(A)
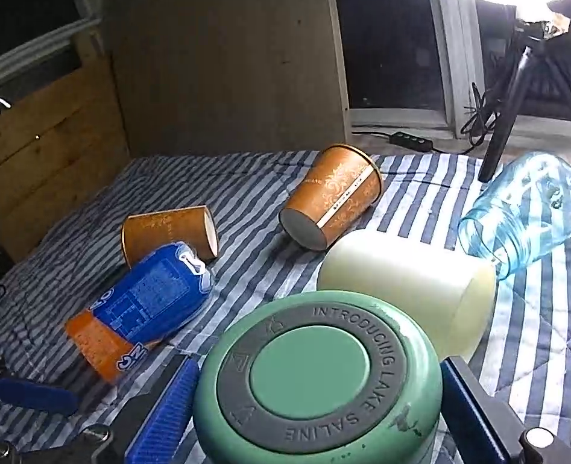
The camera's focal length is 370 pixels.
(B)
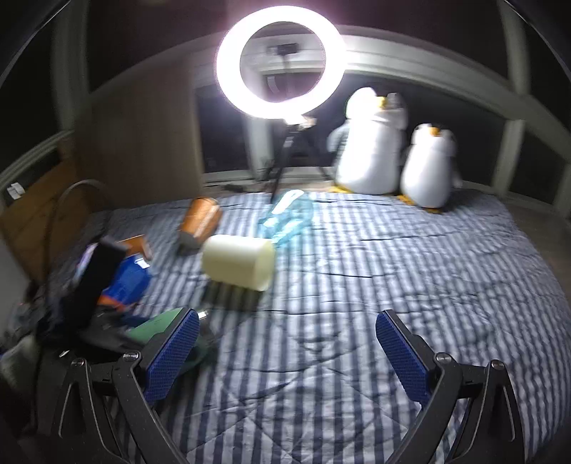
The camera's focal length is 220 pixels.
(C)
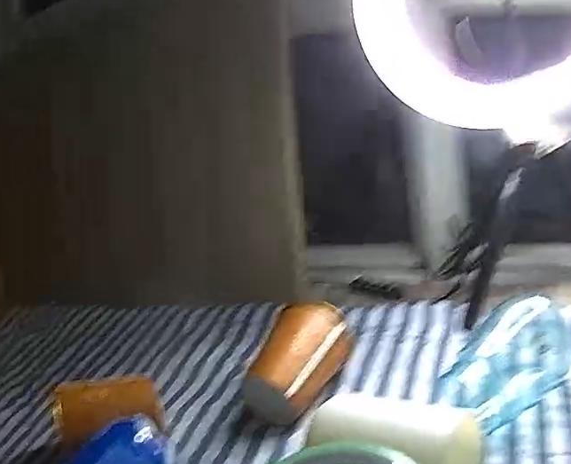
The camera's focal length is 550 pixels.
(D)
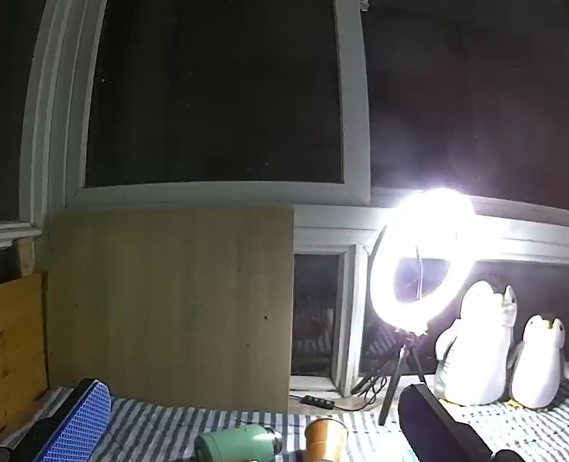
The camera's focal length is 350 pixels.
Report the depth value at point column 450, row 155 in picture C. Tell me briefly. 60.0 cm, roughly.
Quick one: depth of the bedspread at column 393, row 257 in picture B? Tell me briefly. I'd estimate 33.9 cm.
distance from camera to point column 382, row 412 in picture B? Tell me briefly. It's 17.0 cm away.
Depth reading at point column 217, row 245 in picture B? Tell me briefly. It's 29.8 cm away.
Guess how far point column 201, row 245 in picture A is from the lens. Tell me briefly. Roughly 33.8 cm from the viewpoint.
